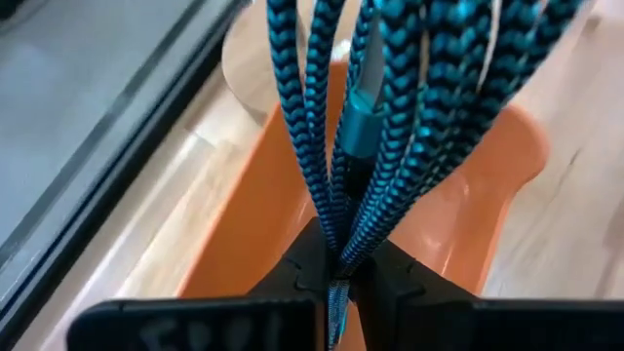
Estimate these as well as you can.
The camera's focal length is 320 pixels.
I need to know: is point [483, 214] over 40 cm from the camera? No
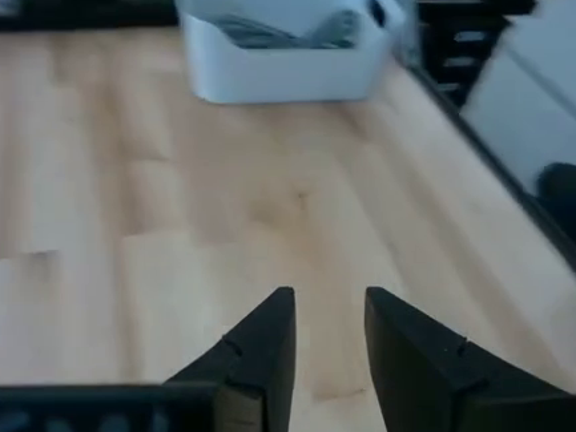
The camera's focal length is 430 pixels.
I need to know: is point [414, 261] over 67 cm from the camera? No
